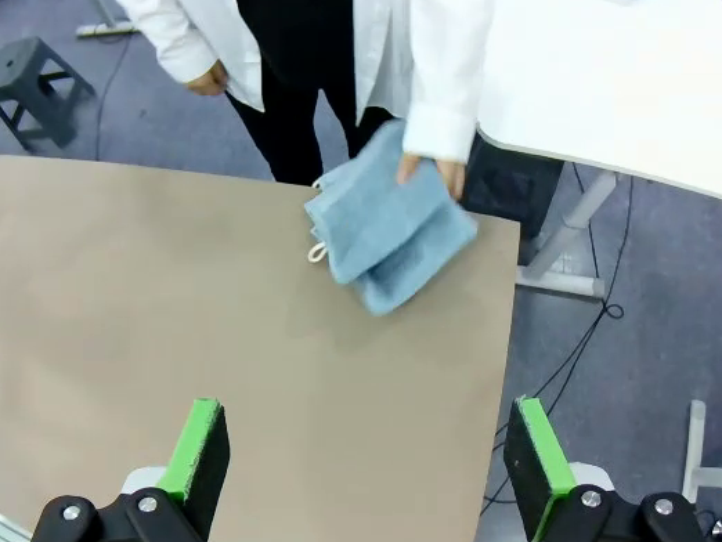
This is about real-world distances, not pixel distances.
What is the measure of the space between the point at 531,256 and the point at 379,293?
1117 millimetres

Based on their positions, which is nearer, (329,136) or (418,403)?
(418,403)

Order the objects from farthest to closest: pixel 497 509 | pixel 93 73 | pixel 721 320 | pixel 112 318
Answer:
pixel 93 73 > pixel 721 320 > pixel 497 509 > pixel 112 318

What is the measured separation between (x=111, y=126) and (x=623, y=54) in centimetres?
190.5

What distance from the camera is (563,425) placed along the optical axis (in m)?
1.399

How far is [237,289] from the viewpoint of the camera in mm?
661

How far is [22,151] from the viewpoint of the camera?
186.7 cm

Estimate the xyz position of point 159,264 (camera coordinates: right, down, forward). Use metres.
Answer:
(-0.288, -0.010, 0.679)

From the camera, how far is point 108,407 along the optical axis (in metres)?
0.614

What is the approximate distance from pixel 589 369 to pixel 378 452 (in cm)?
112.0

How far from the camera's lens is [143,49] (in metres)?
2.024

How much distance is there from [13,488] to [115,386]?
25.7 cm

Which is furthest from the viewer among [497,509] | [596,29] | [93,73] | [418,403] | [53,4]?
[53,4]

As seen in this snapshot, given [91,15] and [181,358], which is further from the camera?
[91,15]

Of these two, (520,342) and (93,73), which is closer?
(520,342)

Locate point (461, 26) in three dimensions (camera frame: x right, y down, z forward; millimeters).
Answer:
(109, -265, 493)

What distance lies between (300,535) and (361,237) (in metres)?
0.375

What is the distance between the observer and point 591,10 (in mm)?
824

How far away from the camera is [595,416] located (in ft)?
4.591

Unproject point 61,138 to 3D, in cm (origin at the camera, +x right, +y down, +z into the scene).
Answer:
(-128.4, -57.8, 183.6)

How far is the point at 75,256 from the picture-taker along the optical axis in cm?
69.2

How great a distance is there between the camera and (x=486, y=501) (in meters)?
1.351

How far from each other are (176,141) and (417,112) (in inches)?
60.34
